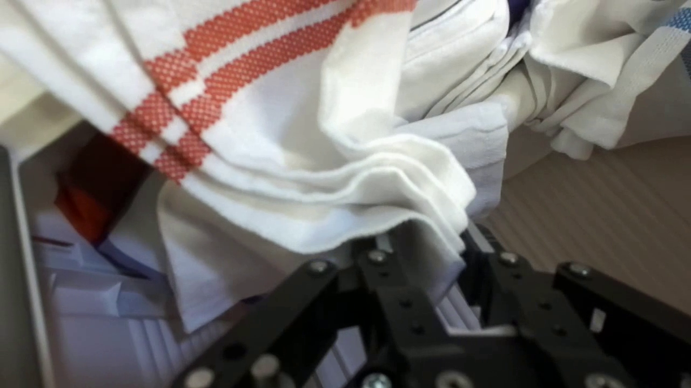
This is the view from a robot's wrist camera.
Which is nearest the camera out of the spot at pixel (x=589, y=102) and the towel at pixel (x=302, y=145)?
The towel at pixel (x=302, y=145) is in front.
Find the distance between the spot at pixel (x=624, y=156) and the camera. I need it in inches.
Roughly 14.1 inches from the viewpoint.
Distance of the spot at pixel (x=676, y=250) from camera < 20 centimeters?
no
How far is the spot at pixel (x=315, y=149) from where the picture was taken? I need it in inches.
5.5 inches or so.
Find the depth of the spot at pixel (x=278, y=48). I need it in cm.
Looks like 13.2 centimeters.
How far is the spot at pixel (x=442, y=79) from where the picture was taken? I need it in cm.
Approximately 22.0 centimeters.
